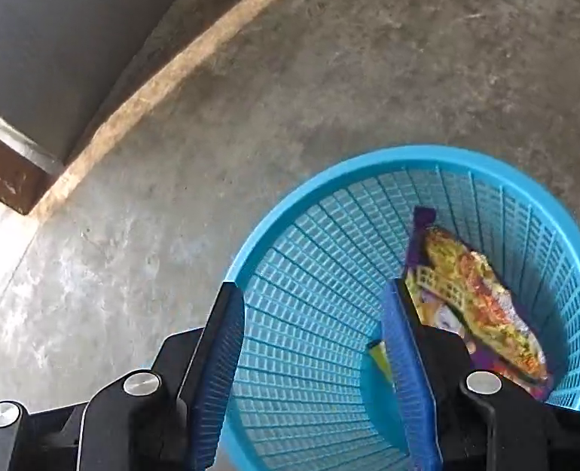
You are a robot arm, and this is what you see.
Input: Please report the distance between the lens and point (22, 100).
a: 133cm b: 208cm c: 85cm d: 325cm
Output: c
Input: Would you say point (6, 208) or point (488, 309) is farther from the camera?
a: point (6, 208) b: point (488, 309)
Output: a
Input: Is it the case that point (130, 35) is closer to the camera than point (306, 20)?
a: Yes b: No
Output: b
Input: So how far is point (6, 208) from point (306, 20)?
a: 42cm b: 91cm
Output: b
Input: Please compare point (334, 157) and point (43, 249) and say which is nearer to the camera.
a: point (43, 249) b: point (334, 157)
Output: b
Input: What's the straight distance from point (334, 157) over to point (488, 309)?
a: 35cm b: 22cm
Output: a
